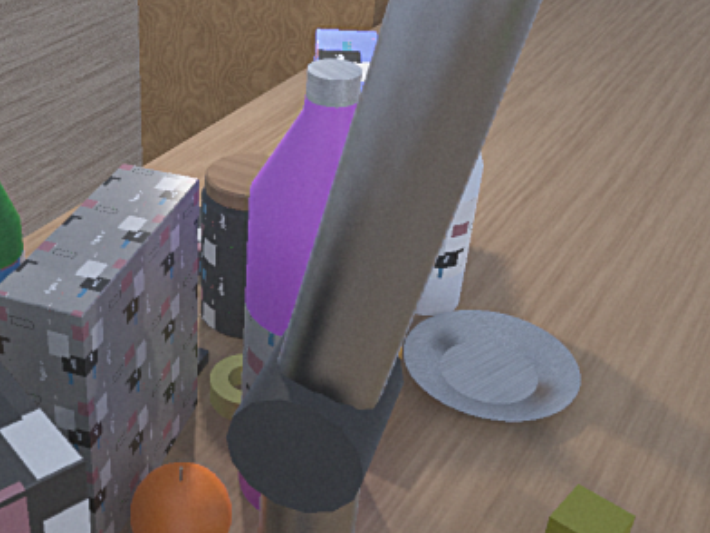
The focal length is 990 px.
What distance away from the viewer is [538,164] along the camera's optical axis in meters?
1.157

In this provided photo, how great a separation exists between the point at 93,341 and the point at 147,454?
0.159m

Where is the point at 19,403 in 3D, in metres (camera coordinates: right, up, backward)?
(-0.149, -0.061, -0.427)

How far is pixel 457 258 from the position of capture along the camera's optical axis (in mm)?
864

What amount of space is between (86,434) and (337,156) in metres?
0.216

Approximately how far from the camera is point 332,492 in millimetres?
462

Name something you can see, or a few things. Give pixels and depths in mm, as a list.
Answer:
- plate (491, 365): 835 mm
- box (111, 332): 559 mm

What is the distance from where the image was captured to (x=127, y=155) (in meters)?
2.776

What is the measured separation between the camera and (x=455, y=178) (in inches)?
15.22

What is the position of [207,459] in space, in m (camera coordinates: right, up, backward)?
(-0.107, -0.141, -0.715)

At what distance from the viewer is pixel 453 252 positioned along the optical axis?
2.815ft

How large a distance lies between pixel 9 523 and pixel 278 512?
150 millimetres

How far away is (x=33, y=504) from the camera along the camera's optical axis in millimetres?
395

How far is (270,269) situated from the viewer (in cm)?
57.2
